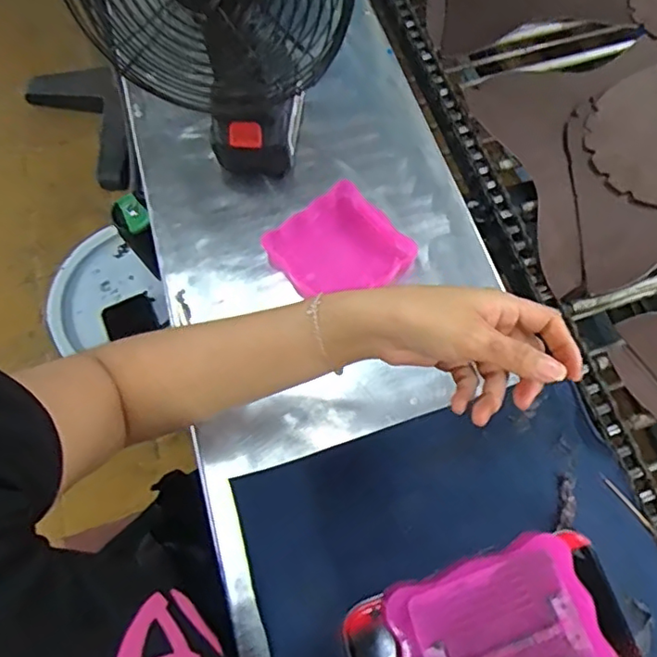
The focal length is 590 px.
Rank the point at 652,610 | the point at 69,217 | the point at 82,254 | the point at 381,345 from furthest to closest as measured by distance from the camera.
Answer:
the point at 69,217, the point at 82,254, the point at 652,610, the point at 381,345

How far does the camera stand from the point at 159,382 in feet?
1.286

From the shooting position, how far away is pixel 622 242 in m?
0.548

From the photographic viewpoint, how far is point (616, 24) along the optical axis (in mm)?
668

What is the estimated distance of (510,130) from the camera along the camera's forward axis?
614mm

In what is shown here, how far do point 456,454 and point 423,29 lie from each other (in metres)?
0.507

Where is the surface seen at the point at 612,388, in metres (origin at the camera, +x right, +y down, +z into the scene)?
(0.251, 0.053, 0.504)

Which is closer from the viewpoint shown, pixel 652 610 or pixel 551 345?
pixel 551 345

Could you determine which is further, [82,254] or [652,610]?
[82,254]

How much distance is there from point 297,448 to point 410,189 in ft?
0.883

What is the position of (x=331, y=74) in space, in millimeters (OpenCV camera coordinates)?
(3, -262, 596)

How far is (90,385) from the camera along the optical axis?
38.8cm

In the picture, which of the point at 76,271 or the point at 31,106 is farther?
the point at 31,106

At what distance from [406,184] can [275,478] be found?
0.992ft

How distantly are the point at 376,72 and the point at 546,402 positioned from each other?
379mm

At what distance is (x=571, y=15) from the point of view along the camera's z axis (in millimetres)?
674

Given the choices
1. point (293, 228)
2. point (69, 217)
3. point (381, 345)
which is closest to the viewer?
point (381, 345)

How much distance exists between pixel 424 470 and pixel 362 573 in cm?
9.0

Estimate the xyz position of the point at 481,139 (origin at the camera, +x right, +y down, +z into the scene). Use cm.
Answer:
(16.5, -20.5, 61.5)

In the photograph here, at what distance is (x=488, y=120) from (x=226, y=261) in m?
0.323

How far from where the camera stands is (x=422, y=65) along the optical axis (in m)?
0.653

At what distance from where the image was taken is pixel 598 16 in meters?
0.674

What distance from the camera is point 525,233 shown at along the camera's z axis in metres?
0.567
